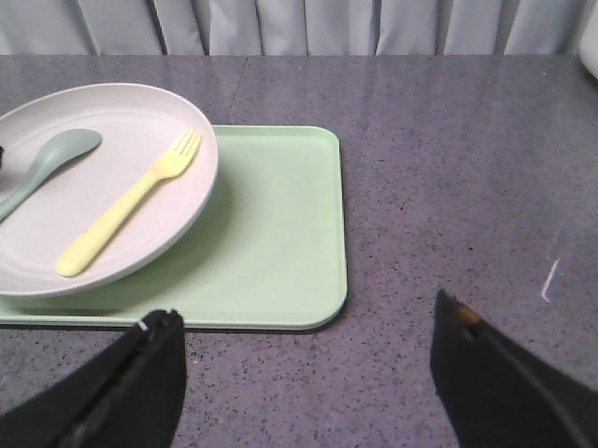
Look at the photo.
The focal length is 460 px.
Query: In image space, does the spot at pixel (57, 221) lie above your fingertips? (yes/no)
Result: yes
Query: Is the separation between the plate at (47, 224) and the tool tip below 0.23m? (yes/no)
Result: no
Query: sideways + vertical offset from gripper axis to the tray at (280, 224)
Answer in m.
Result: left by 0.018m, down by 0.080m
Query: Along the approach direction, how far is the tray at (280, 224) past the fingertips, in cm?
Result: 27.7cm
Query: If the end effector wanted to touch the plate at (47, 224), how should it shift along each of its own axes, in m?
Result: left by 0.220m, down by 0.079m, forward by 0.273m
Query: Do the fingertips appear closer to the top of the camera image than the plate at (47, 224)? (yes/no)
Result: no
